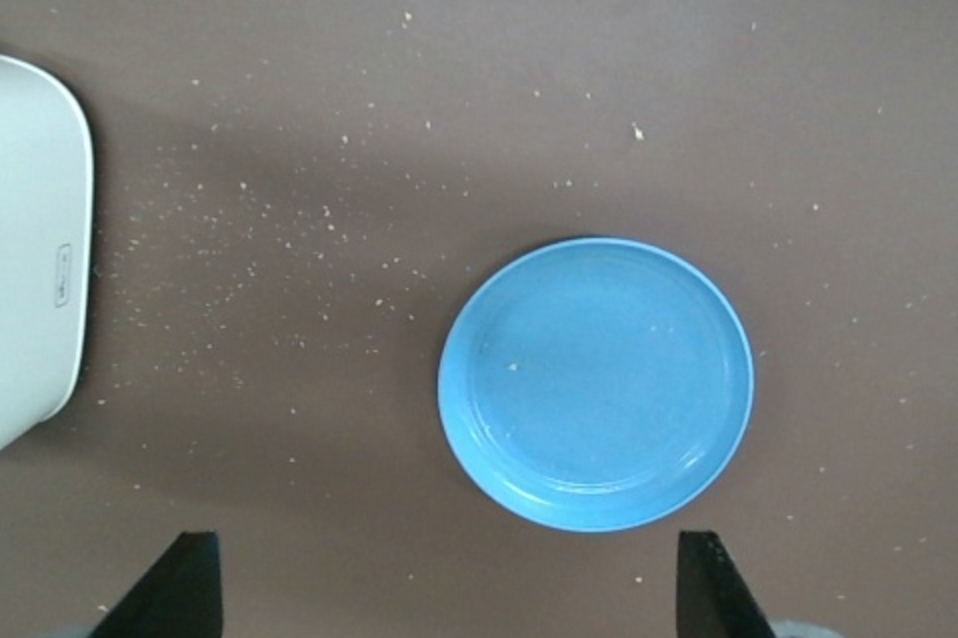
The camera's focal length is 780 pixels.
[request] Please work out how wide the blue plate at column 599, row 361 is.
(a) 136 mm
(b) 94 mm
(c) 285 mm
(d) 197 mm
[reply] d
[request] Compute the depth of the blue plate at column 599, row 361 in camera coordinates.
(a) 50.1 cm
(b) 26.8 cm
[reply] a
